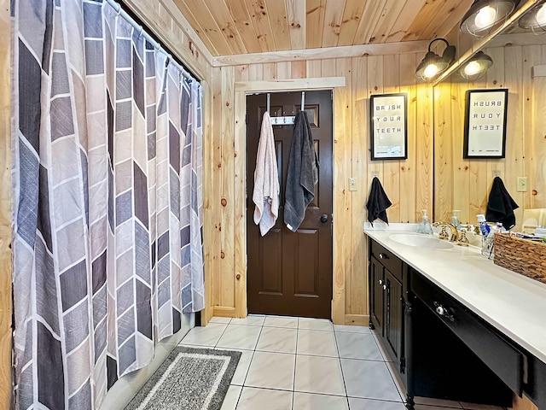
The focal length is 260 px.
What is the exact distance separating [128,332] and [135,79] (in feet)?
4.25

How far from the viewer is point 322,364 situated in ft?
5.65

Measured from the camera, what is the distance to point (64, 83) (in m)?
0.89

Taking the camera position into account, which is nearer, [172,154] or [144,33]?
[144,33]

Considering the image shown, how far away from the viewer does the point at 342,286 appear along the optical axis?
89.4 inches

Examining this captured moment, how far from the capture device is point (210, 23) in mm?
1896

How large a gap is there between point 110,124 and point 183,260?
1.08 meters

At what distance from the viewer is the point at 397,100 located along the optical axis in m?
2.15

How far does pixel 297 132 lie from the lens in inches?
86.4

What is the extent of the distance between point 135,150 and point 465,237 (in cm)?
209

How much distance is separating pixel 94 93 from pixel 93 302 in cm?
86

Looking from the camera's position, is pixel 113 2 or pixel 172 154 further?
pixel 172 154

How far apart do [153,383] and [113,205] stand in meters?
1.12

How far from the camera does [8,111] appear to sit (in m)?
0.74

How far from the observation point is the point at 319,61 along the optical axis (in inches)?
88.7

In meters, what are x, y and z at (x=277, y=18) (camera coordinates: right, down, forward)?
(0.03, -1.34, 1.84)

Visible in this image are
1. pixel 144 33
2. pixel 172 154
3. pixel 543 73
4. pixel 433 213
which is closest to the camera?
pixel 543 73

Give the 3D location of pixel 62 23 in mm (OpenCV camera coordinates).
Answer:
(-732, -631, 889)

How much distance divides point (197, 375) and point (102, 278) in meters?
0.94

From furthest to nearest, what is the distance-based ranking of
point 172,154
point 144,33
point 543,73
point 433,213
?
point 433,213 → point 172,154 → point 144,33 → point 543,73

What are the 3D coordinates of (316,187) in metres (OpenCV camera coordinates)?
(0.39, -0.16, 2.29)

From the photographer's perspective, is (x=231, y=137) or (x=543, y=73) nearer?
(x=543, y=73)

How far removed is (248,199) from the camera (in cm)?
238
